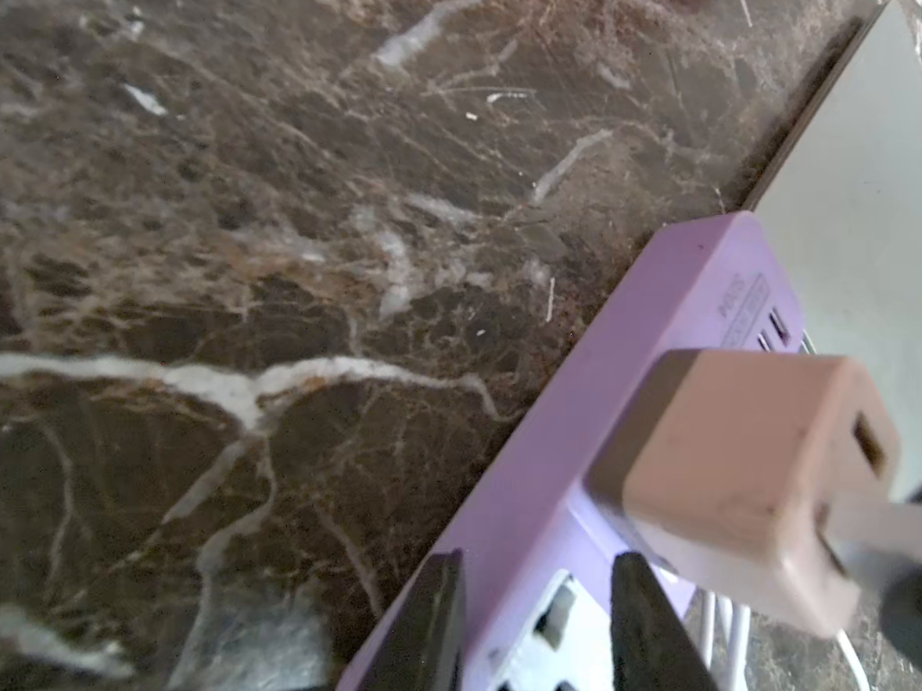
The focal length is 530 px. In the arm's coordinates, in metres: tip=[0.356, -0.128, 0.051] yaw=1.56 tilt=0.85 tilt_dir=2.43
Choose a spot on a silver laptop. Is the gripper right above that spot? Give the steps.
Silver laptop: at (861, 207)
Going straight down, the gripper lands at: (505, 565)
Gap right in the picture ≈ 0.209 m
Gap up in the picture ≈ 0.104 m
Picture right, in the arm's axes = (cos(yaw), sin(yaw)) = (cos(1.56), sin(1.56)) = (0.011, 1.000)
Picture up, in the arm's axes = (-sin(yaw), cos(yaw)) = (-1.000, 0.011)
Move = gap right · picture right + gap up · picture up = 0.209 · (0.011, 1.000) + 0.104 · (-1.000, 0.011) = (-0.102, 0.210) m
New position = tip + move = (0.356, -0.128) + (-0.102, 0.210) = (0.254, 0.082) m
Length of the move = √((-0.102)² + 0.210²) = 0.233 m
Lined up (within 0.02 m)? 0.233 ≥ 0.02, so no
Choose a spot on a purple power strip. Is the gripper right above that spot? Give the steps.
Purple power strip: at (704, 291)
Going straight down, the gripper lands at: (505, 565)
Gap right in the picture ≈ 0.061 m
Gap up in the picture ≈ 0.054 m
Picture right, in the arm's axes = (cos(yaw), sin(yaw)) = (cos(1.56), sin(1.56)) = (0.011, 1.000)
Picture up, in the arm's axes = (-sin(yaw), cos(yaw)) = (-1.000, 0.011)
Move = gap right · picture right + gap up · picture up = 0.061 · (0.011, 1.000) + 0.054 · (-1.000, 0.011) = (-0.053, 0.062) m
New position = tip + move = (0.356, -0.128) + (-0.053, 0.062) = (0.303, -0.066) m
Length of the move = √((-0.053)² + 0.062²) = 0.082 m
Lined up (within 0.02 m)? 0.082 ≥ 0.02, so no
